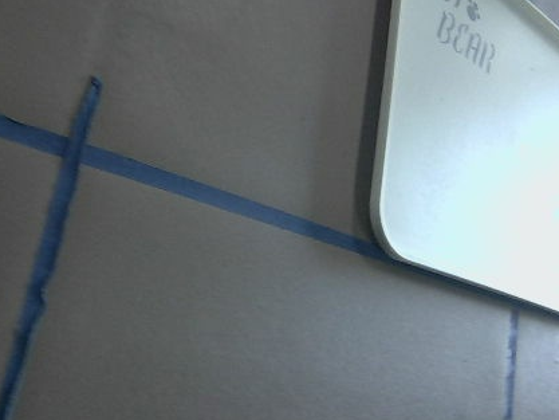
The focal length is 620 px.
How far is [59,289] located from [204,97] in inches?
4.92

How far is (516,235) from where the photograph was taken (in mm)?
531

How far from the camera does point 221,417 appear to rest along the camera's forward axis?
318mm

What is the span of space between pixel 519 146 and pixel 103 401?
1.366 ft

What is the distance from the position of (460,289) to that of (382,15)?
20.6 cm

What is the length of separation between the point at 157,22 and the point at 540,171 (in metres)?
0.40

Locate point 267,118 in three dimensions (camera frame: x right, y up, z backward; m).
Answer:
(-0.007, 0.052, -0.356)

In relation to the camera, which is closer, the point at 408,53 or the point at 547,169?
the point at 408,53

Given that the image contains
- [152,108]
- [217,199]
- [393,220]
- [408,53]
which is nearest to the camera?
[152,108]

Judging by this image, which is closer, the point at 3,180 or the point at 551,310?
the point at 3,180

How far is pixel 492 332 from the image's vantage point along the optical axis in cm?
49.5

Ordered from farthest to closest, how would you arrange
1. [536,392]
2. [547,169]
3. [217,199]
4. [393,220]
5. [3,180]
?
[547,169], [536,392], [393,220], [217,199], [3,180]

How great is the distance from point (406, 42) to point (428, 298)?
0.18 metres

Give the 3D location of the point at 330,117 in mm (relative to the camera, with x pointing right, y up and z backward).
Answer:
(32, 58, -391)

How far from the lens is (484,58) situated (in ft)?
1.71

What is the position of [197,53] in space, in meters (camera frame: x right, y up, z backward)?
(-0.043, 0.083, -0.326)

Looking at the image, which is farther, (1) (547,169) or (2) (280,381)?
(1) (547,169)

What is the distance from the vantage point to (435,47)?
18.75 inches

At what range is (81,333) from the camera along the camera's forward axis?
0.27 metres

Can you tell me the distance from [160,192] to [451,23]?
304mm

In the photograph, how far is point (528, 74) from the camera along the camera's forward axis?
1.875ft

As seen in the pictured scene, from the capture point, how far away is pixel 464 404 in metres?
0.46

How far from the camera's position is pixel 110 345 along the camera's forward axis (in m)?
0.28
